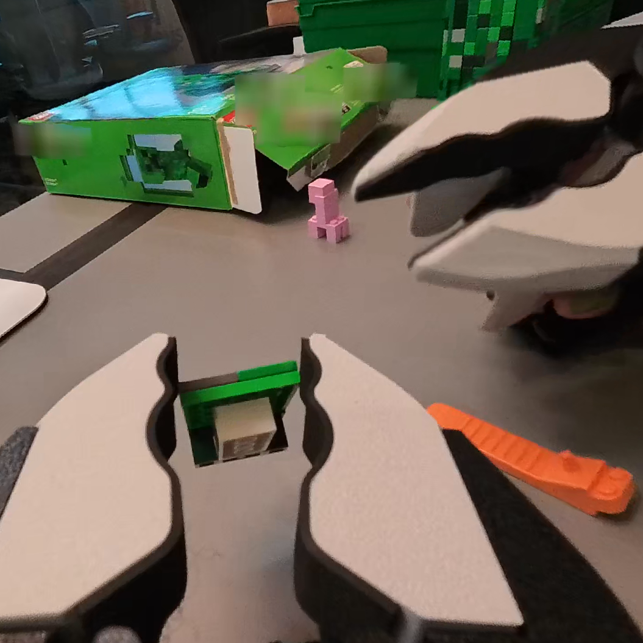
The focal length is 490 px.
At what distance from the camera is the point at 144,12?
3.518 metres

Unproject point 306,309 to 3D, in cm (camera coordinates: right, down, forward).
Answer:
(-1.2, -0.5, 29.9)

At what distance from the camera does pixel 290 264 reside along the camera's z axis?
0.345 meters

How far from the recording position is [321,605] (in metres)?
0.070

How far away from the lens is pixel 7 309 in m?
0.324

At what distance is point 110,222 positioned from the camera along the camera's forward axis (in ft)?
1.461

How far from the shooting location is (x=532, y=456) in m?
0.195

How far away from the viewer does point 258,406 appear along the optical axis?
5.24 inches

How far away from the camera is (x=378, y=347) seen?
26.5 centimetres

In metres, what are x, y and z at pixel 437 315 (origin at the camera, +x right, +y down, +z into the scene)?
(0.059, -0.001, 0.284)

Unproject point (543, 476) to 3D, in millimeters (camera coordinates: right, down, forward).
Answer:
(77, 57, 187)

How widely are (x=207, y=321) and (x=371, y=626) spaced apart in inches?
9.80

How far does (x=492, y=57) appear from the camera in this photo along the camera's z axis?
1.307 feet
